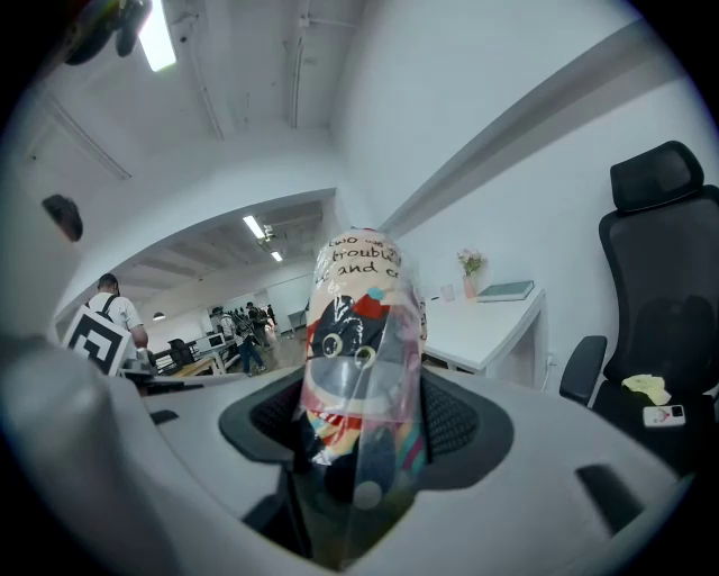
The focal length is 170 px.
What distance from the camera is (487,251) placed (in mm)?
795

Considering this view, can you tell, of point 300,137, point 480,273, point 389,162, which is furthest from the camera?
point 300,137

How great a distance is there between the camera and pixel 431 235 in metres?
1.146

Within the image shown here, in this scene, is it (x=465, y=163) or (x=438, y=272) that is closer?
(x=465, y=163)

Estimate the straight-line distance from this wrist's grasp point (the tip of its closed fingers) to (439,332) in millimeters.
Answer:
632

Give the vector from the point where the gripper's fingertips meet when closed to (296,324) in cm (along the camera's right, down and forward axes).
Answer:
(-211.8, 126.4, 522.2)

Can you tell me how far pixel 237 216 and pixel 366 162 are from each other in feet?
4.604

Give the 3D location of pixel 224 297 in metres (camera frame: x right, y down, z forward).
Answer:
(-4.664, 0.436, 4.880)

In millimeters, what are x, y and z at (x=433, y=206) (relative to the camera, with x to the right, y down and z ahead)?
(494, -531, 1034)

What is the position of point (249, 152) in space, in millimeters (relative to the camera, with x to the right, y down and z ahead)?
(-1203, -1447, 1368)

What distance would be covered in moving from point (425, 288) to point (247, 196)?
6.257ft

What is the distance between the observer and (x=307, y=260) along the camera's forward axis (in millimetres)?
5877

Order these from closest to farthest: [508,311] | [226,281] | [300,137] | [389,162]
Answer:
[508,311]
[389,162]
[300,137]
[226,281]

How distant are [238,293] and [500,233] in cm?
654.0

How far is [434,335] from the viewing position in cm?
61.8

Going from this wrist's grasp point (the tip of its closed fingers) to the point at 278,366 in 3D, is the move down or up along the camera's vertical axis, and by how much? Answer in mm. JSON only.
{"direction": "down", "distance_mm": 1551}

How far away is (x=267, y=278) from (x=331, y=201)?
14.787 feet

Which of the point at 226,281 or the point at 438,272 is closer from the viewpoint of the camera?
the point at 438,272

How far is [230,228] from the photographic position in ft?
11.453

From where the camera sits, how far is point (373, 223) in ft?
5.133

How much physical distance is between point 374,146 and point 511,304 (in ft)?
4.548

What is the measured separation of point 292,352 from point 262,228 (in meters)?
2.824

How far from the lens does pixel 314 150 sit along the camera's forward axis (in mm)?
1601

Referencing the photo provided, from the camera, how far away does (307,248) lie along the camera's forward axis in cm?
584.1

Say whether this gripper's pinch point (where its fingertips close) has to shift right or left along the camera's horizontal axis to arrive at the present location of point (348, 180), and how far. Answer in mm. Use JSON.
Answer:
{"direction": "left", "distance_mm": 113}

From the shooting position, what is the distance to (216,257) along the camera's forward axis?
4.516 m

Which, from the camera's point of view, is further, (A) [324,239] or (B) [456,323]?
(A) [324,239]
